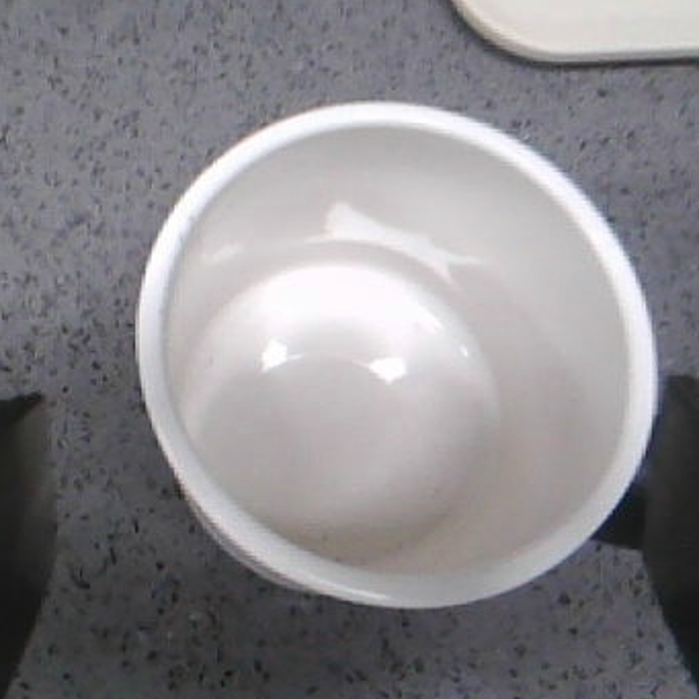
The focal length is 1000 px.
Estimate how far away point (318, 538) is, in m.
0.245
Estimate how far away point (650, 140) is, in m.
0.305
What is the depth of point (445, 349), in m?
0.259
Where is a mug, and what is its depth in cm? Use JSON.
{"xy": [400, 361], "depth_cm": 26.7}
